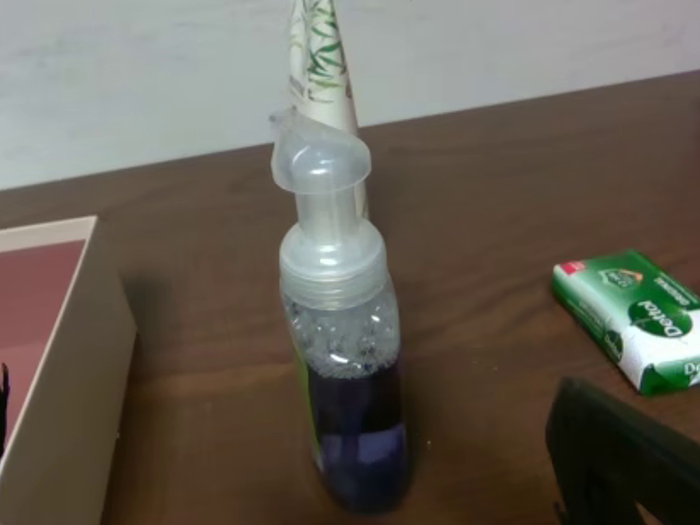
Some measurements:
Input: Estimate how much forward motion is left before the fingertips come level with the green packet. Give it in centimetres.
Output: 15.1 centimeters in the pointing direction.
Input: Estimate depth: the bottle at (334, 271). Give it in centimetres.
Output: Around 19.2 centimeters.
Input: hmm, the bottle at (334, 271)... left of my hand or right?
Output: Going by the photo, right.
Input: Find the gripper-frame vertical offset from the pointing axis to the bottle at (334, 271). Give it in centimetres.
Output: Move the gripper 2.7 centimeters down.
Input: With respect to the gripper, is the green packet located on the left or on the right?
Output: Going by the photo, right.
